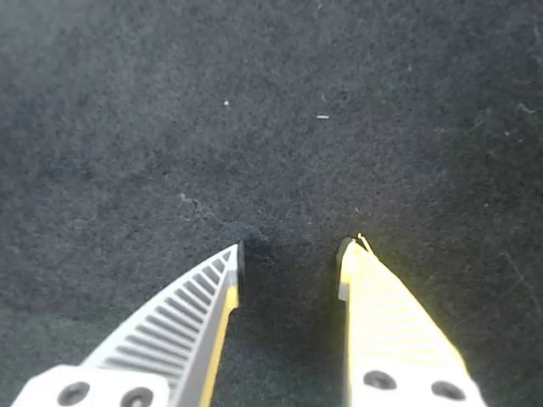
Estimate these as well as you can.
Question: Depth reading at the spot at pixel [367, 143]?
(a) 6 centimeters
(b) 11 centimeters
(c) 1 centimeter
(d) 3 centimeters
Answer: (b)

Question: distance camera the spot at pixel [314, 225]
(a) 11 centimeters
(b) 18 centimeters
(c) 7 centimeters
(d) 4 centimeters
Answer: (a)

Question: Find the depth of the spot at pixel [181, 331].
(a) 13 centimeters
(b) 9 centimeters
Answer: (b)

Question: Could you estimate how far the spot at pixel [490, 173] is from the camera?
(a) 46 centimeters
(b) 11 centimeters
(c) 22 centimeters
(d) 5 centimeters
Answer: (b)

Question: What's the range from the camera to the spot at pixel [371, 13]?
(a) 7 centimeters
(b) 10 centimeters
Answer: (b)

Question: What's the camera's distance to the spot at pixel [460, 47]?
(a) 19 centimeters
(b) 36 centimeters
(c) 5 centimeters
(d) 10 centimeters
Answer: (d)

